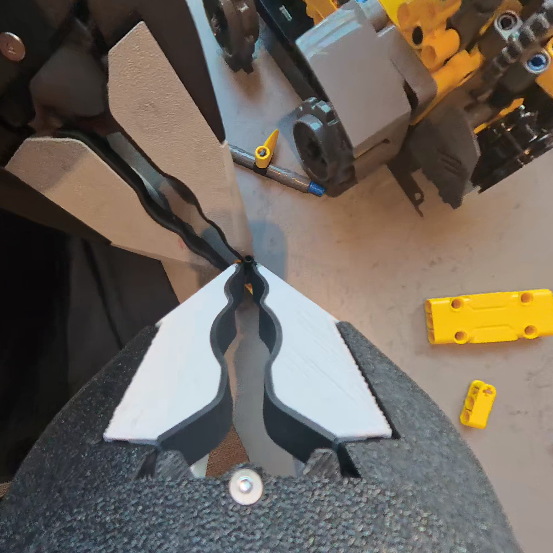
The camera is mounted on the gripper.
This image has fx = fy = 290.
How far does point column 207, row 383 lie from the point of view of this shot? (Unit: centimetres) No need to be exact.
7 centimetres

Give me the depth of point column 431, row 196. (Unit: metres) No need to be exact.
0.17 metres

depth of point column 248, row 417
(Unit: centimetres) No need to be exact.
16 centimetres

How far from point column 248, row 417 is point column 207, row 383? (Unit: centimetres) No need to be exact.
10 centimetres

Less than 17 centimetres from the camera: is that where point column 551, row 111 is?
yes

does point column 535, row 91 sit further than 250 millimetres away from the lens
no

